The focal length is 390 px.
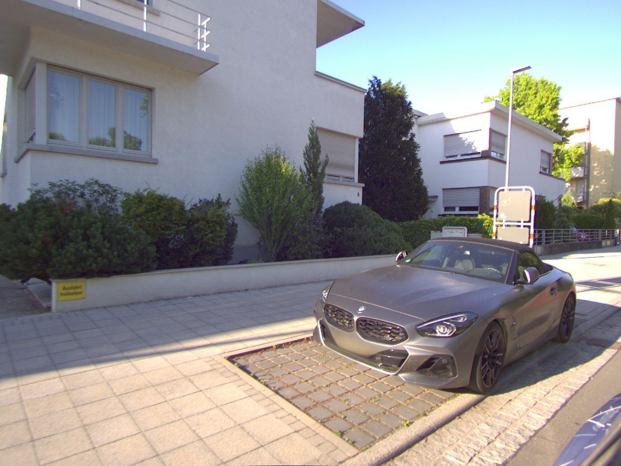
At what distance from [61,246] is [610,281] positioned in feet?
41.2

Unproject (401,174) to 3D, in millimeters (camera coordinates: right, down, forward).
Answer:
(4116, -2576, 17759)

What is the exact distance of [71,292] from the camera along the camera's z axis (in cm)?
522

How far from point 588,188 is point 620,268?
129 ft

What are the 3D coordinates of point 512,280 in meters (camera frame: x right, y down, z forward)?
(2.20, 0.49, 4.33)

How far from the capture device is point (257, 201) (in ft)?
30.2

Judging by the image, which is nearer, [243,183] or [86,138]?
[86,138]

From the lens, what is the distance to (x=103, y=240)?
211 inches

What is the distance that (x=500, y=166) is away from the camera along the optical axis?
22355 millimetres

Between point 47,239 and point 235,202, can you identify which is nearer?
point 47,239

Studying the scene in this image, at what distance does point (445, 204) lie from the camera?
23.5m

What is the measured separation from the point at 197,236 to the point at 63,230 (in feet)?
9.09

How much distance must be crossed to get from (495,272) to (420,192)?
14498 millimetres

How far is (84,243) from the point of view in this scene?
513 centimetres

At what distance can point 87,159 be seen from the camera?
7.86 metres

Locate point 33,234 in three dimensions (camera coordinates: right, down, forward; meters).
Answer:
(-3.66, 0.02, 4.90)

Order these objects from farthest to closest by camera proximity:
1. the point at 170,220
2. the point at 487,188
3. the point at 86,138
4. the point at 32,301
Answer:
the point at 487,188, the point at 86,138, the point at 170,220, the point at 32,301

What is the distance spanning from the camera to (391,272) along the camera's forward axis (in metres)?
4.46

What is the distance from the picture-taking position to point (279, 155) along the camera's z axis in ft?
32.8

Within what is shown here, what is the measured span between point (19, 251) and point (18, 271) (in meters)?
0.38

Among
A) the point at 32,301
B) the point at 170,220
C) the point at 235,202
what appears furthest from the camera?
the point at 235,202

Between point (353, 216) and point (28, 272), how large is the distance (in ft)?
27.1

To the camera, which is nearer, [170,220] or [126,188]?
[170,220]
